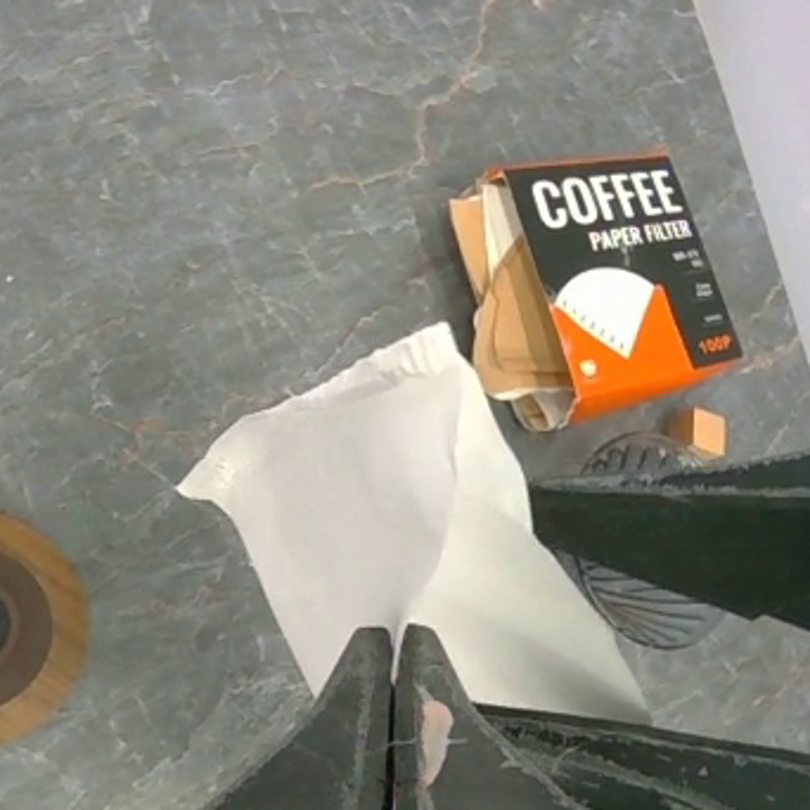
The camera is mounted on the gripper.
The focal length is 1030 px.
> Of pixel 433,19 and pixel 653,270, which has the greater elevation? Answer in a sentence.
It's pixel 653,270.
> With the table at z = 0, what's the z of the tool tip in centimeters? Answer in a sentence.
The drop is 33.2 cm.
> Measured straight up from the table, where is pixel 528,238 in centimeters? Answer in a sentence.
Its height is 5.4 cm.
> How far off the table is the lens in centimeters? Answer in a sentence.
It's 46.5 cm up.
